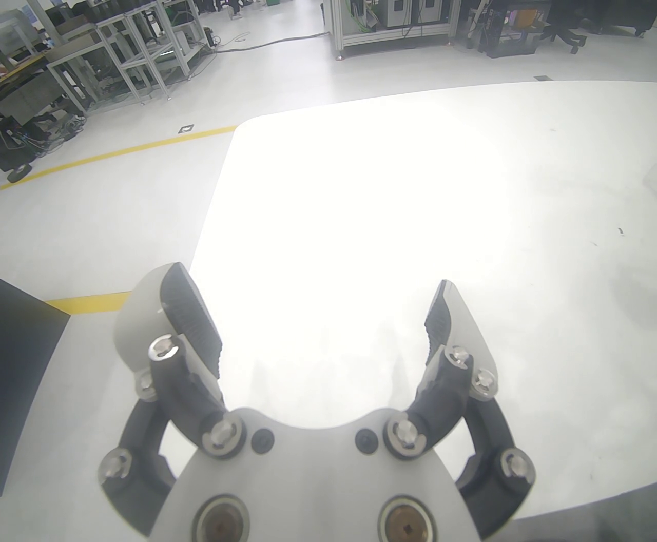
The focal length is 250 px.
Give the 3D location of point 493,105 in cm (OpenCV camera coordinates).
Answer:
(31.1, -29.6, 41.5)

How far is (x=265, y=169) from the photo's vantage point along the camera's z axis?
40.3 cm

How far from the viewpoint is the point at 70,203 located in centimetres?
197.0

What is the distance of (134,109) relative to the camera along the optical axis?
2.974 m

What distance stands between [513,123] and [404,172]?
0.223 m

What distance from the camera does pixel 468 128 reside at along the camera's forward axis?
15.19 inches

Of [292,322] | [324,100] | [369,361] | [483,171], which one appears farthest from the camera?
[324,100]

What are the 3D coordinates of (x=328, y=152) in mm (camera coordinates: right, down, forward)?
(15, -195, 402)

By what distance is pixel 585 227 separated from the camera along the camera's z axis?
0.252 metres

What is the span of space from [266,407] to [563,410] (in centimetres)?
22.8

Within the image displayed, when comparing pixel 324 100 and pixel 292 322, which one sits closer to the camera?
pixel 292 322

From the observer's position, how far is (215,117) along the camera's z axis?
2.344 meters

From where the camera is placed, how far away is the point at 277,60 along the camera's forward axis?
3.014 metres

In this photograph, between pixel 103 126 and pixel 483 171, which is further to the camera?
pixel 103 126

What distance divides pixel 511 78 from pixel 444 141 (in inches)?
102.49

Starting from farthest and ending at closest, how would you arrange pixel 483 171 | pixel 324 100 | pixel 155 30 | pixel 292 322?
pixel 155 30 > pixel 324 100 > pixel 483 171 > pixel 292 322

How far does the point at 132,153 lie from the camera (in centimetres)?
225.4

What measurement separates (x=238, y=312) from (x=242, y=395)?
8.3cm

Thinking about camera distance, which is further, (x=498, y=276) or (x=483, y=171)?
(x=483, y=171)

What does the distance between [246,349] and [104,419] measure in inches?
48.35

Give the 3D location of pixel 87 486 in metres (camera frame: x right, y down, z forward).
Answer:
(-0.890, 0.828, 0.827)

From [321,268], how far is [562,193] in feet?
1.029

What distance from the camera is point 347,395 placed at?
197 millimetres
